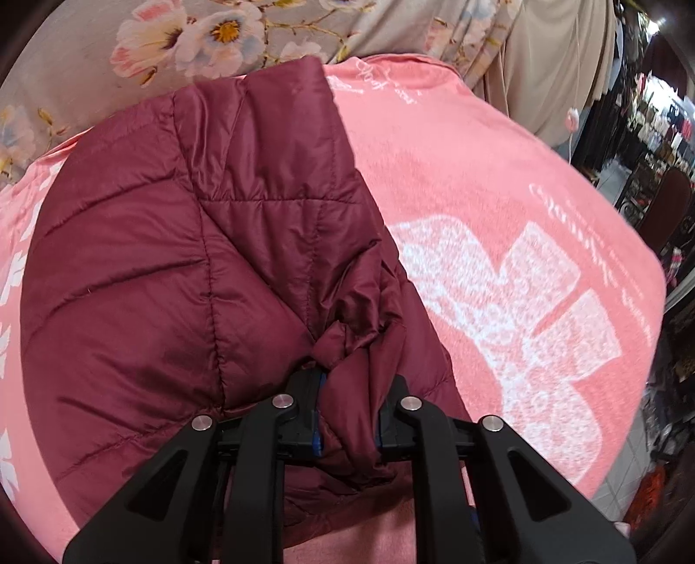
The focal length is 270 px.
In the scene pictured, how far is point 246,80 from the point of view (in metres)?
0.117

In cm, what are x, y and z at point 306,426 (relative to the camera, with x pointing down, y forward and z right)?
(4.2, 6.8, -1.2)

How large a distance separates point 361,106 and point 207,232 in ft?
1.392

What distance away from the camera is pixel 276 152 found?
11.0 cm

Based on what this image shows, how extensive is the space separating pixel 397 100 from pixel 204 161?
499 millimetres

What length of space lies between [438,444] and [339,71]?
760 mm

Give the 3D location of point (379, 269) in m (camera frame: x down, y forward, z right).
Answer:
(-0.005, 0.119, 0.014)

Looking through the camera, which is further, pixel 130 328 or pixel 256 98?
pixel 256 98

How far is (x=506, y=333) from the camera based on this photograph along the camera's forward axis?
17.9cm

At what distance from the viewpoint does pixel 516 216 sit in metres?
0.263

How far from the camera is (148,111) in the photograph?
0.351 feet

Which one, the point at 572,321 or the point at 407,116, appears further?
the point at 407,116

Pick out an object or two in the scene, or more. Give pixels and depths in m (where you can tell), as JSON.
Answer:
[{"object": "pink blanket", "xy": [499, 182], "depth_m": 0.303}, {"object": "grey floral sheet", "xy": [195, 39]}, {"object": "maroon quilted puffer jacket", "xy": [182, 260], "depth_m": 0.106}]

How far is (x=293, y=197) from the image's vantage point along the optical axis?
0.111 m

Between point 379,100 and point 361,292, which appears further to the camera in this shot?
point 379,100

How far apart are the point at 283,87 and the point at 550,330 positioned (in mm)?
264

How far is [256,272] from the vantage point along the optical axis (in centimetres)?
11.7

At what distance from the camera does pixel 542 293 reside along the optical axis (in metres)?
0.202
